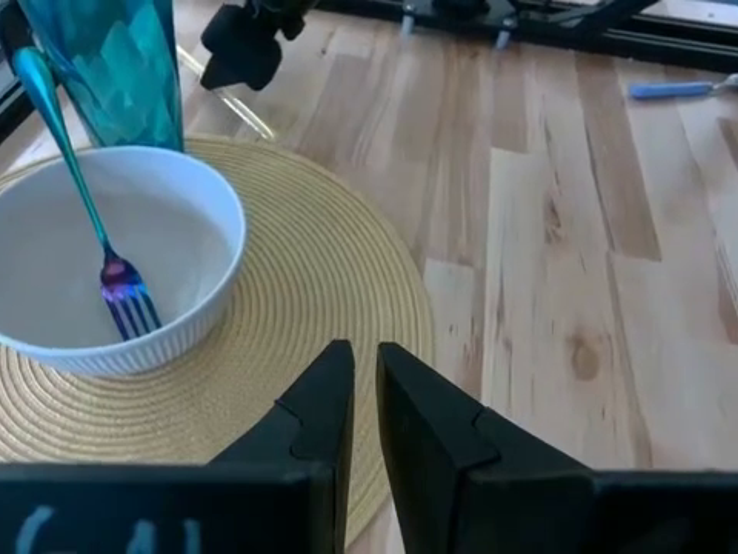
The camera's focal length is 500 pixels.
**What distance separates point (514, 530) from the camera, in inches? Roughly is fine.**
Its depth is about 2 inches.

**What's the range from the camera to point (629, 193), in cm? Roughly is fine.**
It's roughly 44 centimetres from the lens.

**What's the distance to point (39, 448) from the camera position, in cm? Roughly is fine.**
About 25 centimetres from the camera.

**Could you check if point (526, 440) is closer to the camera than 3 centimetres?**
No

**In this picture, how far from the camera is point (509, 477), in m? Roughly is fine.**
0.05 metres.

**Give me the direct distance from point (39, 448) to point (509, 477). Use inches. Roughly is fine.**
~11 inches

